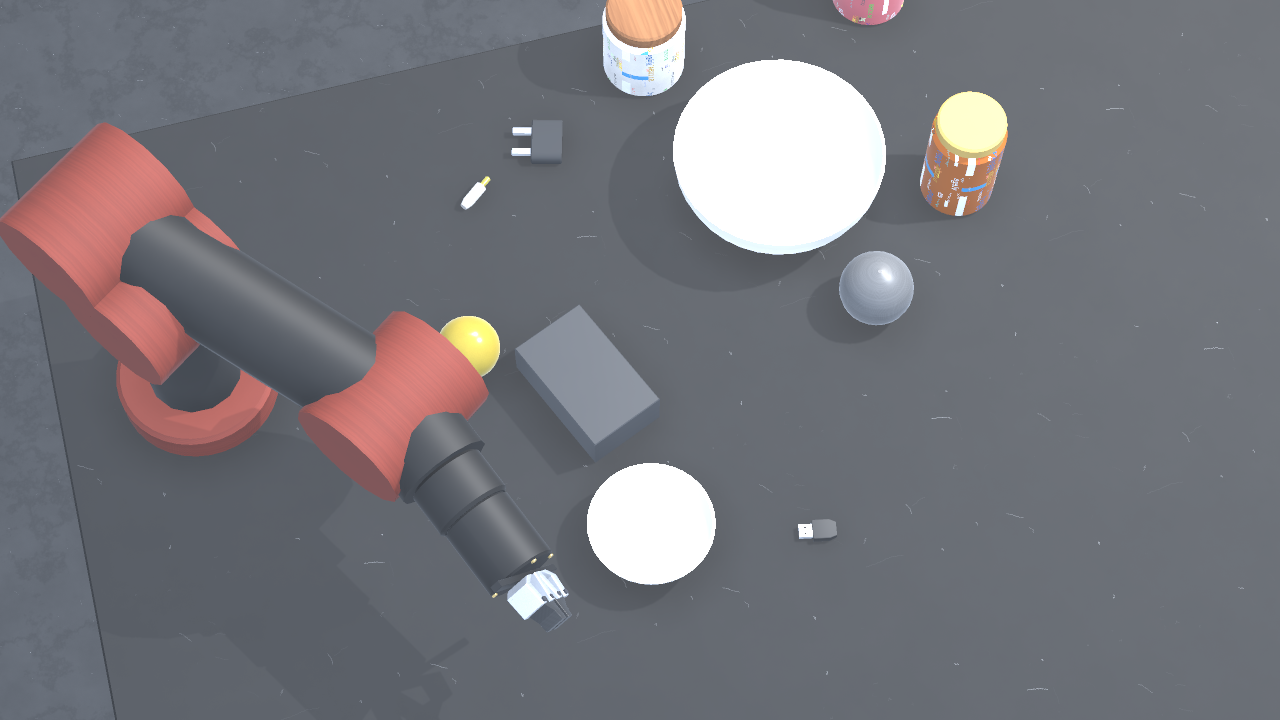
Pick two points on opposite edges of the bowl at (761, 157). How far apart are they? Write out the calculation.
Real span: about 19.2 cm
Endpoints: (674, 157), (885, 157)
Span in pixels = 885 - 674 = 211 px
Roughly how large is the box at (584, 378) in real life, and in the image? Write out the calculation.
Real span: about 12.3 cm
Endpoints: (543, 329), (631, 435)
Span in pixels = sqrt((631 - 543)^2 + (435 - 329)^2) = 138 px
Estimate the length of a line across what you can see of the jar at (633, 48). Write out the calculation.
Real span: about 7.5 cm
Endpoints: (603, 48), (684, 48)
Span in pixels = 684 - 603 = 81 px
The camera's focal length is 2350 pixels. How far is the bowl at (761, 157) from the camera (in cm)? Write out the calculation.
Distance = focal length * real span / span in pixels = 2350 * 19.2 / 211 = 213.8 cm
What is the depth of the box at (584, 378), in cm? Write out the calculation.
Distance = focal length * real span / span in pixels = 2350 * 12.3 / 138 = 209.5 cm
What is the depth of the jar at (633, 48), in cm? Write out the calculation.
Distance = focal length * real span / span in pixels = 2350 * 7.5 / 81 = 217.6 cm
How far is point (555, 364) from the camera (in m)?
2.067
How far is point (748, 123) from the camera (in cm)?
219.5
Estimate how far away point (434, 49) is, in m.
3.094
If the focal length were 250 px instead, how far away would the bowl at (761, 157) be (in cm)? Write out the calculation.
Distance = focal length * real span / span in pixels = 250 * 19.2 / 211 = 22.7 cm
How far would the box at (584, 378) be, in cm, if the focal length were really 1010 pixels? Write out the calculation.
Distance = focal length * real span / span in pixels = 1010 * 12.3 / 138 = 90.0 cm
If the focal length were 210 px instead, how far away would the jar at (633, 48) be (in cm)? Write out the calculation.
Distance = focal length * real span / span in pixels = 210 * 7.5 / 81 = 19.4 cm
